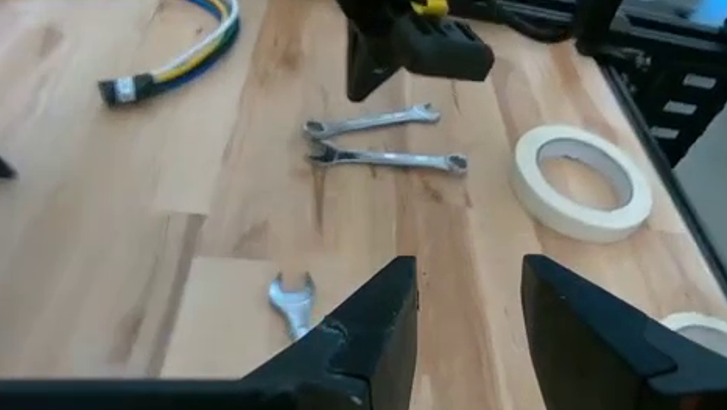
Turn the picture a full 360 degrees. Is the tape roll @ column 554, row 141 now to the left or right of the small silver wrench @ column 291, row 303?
right
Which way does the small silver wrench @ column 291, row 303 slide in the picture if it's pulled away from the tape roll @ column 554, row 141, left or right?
left
